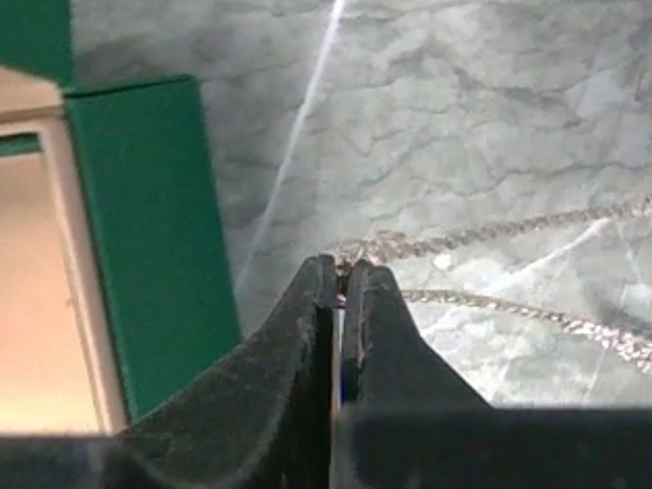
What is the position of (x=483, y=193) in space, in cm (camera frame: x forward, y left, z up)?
(22.7, -4.0, 1.3)

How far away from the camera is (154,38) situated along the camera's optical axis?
0.246 metres

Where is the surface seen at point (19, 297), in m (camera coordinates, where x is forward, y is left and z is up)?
(0.229, 0.075, -0.013)

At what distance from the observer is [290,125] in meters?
0.239

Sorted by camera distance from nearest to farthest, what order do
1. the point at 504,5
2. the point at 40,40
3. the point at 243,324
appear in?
the point at 40,40 → the point at 504,5 → the point at 243,324

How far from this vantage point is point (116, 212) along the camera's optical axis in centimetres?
20.5

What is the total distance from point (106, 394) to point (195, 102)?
3.22 inches

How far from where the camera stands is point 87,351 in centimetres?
20.2

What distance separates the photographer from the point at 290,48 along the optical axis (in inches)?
9.20

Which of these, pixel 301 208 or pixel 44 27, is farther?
pixel 301 208

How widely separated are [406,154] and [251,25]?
5.3 cm

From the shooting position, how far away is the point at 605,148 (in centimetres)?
21.4

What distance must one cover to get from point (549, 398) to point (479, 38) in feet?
0.311

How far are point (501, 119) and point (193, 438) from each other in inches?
6.27

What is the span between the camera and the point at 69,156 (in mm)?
194

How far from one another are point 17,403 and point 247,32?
112 millimetres

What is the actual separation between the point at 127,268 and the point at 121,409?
0.031 metres

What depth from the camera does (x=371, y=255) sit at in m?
0.241

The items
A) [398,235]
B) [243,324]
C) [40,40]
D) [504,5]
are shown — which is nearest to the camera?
[40,40]

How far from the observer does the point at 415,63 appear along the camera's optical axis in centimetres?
22.4

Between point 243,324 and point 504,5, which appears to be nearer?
point 504,5

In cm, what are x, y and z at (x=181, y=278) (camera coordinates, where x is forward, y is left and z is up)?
(23.0, 3.6, -0.8)
